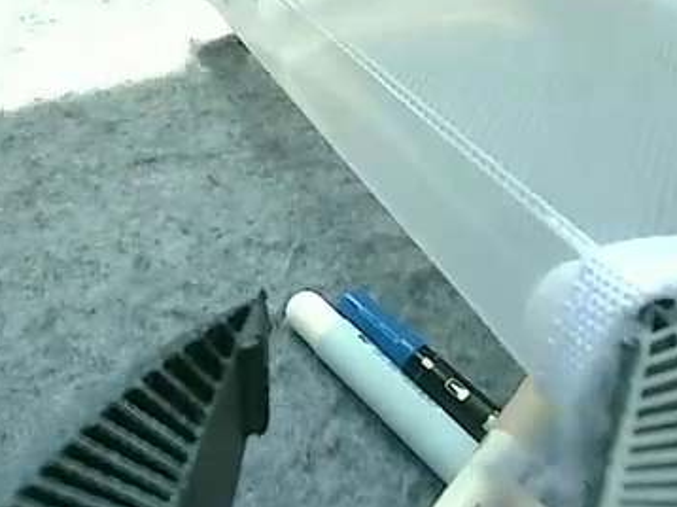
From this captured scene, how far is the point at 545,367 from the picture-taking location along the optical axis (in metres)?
0.126

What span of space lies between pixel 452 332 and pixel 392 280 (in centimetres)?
2.2

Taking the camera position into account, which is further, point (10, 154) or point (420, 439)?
point (10, 154)

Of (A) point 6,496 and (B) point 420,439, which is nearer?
(A) point 6,496

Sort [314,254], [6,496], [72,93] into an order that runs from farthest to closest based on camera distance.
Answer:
[72,93] > [314,254] > [6,496]

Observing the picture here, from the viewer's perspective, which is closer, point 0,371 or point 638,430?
point 638,430

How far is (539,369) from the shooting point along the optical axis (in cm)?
12.9

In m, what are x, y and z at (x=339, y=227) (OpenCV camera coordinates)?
(0.000, -0.007, 0.251)

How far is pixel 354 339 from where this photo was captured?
0.719 ft

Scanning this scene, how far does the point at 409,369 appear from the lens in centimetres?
21.7

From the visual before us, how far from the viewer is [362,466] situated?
211 mm

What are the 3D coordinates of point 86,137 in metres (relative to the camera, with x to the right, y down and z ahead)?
(-0.081, -0.037, 0.270)

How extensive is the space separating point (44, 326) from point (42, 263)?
0.81 inches

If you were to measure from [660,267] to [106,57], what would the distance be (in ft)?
0.736

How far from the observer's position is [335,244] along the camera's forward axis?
24.7 centimetres

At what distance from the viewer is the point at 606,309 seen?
0.117 metres

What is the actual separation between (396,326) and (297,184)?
60 millimetres

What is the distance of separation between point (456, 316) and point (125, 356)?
8.9cm

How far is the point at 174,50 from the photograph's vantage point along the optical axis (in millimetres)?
293

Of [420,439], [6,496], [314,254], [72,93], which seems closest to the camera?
[6,496]

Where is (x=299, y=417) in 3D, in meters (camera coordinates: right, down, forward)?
(-0.010, 0.041, 0.218)

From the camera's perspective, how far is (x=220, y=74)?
287mm

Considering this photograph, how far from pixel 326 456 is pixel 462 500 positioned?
3.8 centimetres
